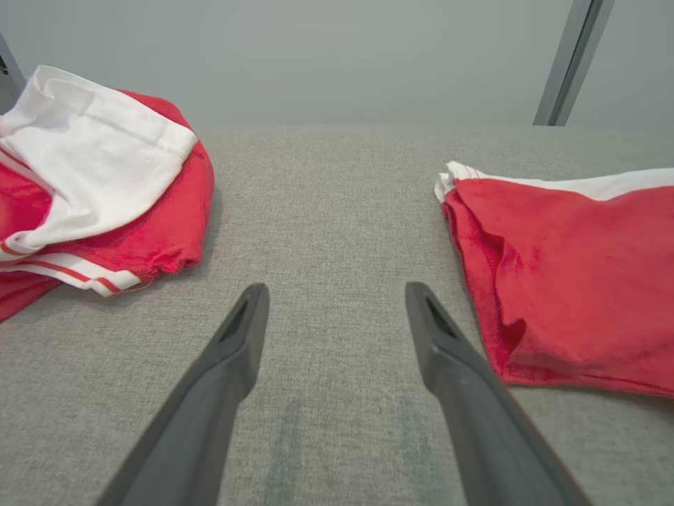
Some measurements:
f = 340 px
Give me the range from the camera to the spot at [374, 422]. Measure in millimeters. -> 137 mm
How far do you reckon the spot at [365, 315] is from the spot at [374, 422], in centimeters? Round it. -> 5 cm
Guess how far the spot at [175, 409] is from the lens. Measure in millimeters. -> 65 mm
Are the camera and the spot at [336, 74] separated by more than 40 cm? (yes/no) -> yes
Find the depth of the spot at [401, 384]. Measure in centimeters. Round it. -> 15 cm
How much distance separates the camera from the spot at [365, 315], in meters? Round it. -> 0.17 m
